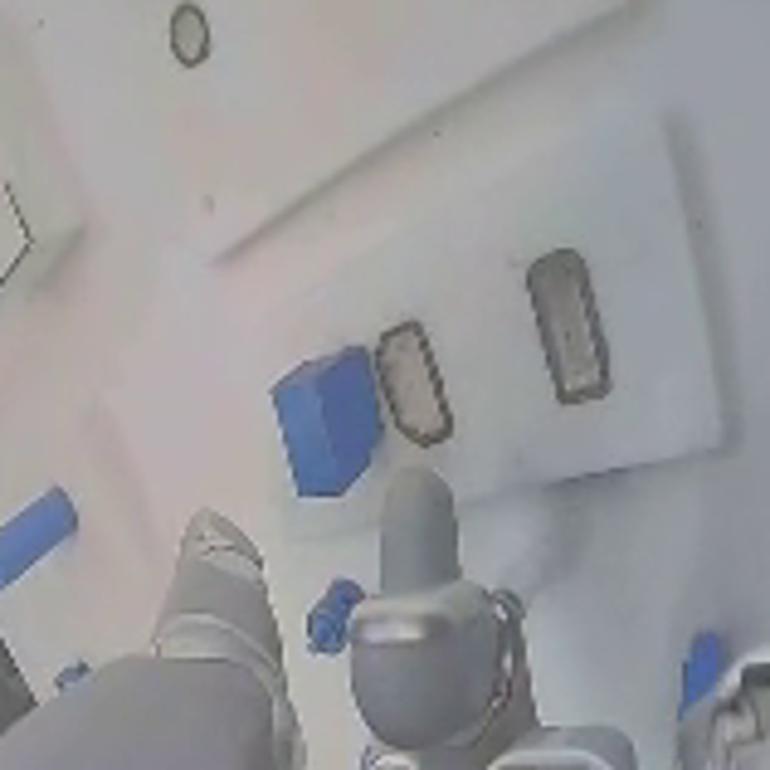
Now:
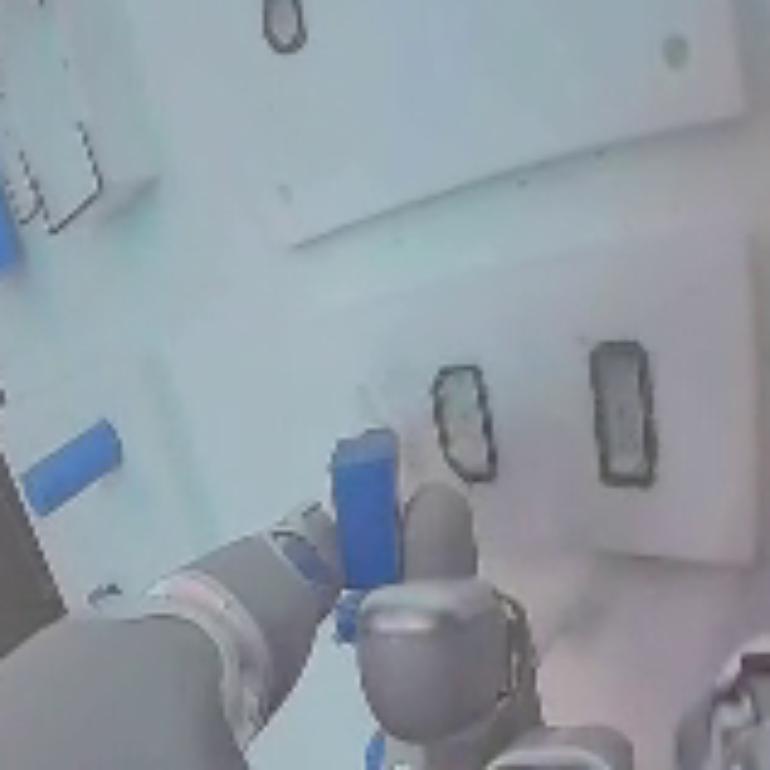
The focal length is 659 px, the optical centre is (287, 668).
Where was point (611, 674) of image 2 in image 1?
[590, 604]
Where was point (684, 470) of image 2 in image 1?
[637, 370]
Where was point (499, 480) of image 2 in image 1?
[456, 434]
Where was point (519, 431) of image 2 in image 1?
[467, 377]
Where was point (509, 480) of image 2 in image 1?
[465, 431]
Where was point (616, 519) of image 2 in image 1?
[577, 440]
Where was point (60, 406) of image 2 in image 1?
[9, 483]
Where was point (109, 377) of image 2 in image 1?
[55, 440]
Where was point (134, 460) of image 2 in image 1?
[87, 520]
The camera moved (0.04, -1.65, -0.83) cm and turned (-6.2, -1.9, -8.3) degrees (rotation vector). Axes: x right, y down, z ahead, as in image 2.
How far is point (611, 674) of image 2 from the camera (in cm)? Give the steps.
Match in image 1: (590, 604)
Lens distortion: too large to triangulate
Depth ≈ 15.6 cm
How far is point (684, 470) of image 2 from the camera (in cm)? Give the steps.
Match in image 1: (637, 370)
Lens distortion: too large to triangulate
Depth ≈ 11.2 cm
